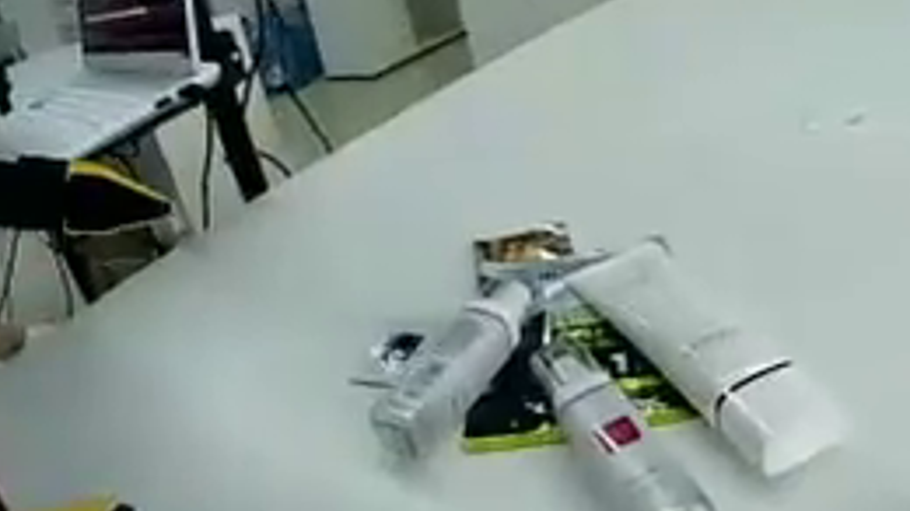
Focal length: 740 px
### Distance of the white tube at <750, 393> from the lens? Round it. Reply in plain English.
From where the picture was taken, the white tube at <750, 393> is about 28 cm away.

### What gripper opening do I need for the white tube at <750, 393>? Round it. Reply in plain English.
The true width of the white tube at <750, 393> is 4 cm.

